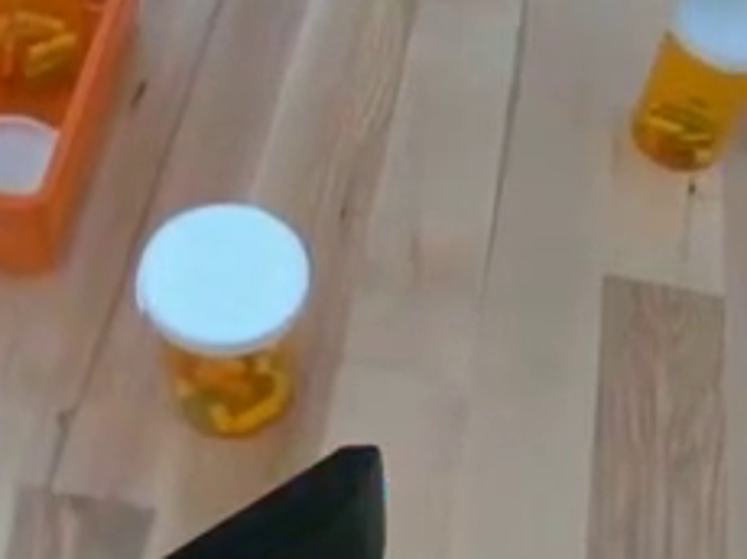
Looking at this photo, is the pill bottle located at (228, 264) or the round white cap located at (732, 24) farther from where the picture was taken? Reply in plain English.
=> The round white cap lies farther out.
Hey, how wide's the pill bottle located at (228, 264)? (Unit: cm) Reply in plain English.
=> It measures about 3.7 centimetres.
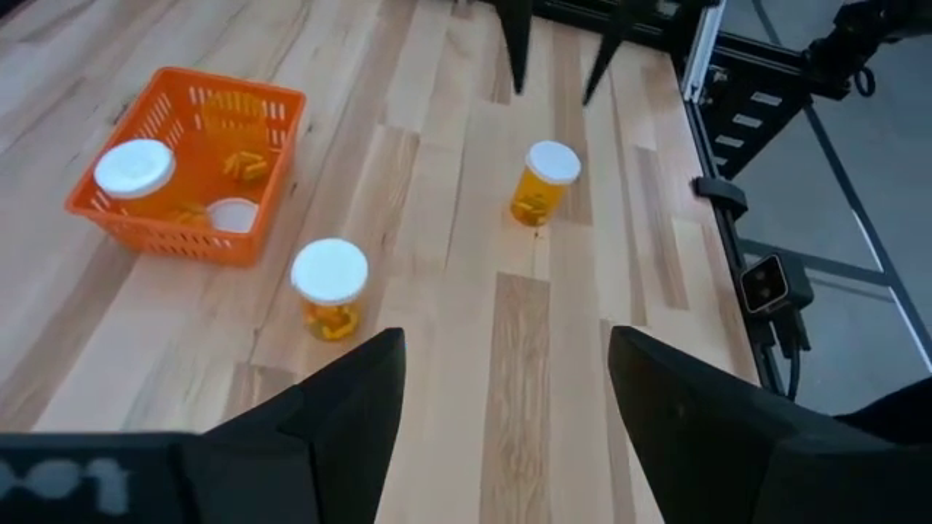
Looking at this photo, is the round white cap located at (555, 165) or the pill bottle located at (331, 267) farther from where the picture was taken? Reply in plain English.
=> The round white cap lies farther out.
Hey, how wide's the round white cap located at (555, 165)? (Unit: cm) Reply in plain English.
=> It measures about 4.3 centimetres.
